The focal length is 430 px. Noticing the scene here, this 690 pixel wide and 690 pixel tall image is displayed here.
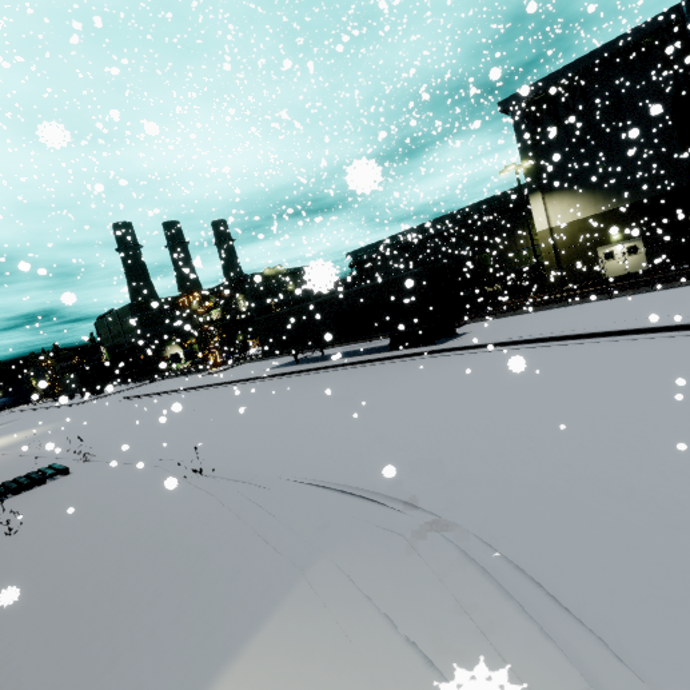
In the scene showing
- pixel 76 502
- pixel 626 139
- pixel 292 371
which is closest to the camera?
pixel 76 502

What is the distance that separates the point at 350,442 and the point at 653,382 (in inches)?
247

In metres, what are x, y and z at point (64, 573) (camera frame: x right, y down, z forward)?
(-3.96, 3.25, 6.44)

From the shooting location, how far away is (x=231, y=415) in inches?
686

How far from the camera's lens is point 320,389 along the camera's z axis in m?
18.0

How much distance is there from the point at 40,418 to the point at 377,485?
175 ft

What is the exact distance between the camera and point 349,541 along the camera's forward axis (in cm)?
495

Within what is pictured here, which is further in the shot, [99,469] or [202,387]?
[202,387]

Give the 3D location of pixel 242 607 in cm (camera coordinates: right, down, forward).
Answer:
(-100, 260, 433)

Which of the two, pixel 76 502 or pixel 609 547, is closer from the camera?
pixel 609 547

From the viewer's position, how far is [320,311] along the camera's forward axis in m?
25.2

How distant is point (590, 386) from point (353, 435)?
210 inches

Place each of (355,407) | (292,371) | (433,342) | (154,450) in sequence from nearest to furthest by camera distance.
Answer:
(355,407) < (154,450) < (433,342) < (292,371)

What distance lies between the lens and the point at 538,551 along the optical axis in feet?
13.8

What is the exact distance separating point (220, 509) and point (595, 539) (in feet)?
17.9

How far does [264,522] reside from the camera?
608cm

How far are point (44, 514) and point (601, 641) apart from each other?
35.6ft

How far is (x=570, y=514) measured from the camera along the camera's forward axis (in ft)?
15.2

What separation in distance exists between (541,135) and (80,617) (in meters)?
38.3

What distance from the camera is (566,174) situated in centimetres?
3180

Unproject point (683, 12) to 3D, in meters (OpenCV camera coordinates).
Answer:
(20.38, -19.93, 23.97)

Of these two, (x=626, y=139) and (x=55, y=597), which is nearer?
(x=55, y=597)

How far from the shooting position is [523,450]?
660 cm
